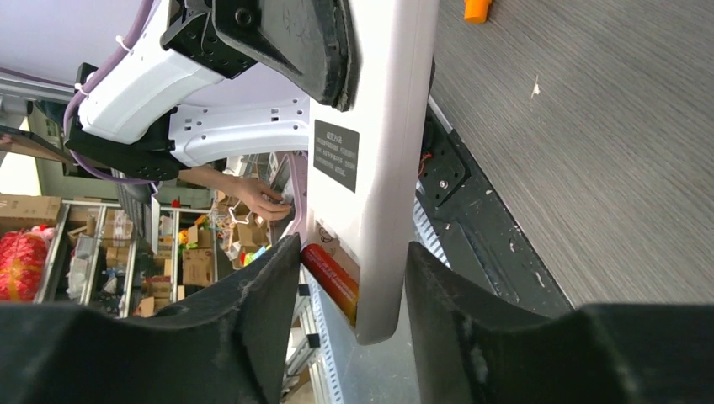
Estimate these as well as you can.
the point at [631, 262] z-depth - 28 centimeters.
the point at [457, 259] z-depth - 44 centimeters.
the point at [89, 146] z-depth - 37 centimeters.
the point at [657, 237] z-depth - 27 centimeters.
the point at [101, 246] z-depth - 352 centimeters.
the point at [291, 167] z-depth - 82 centimeters.
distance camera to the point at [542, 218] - 35 centimeters.
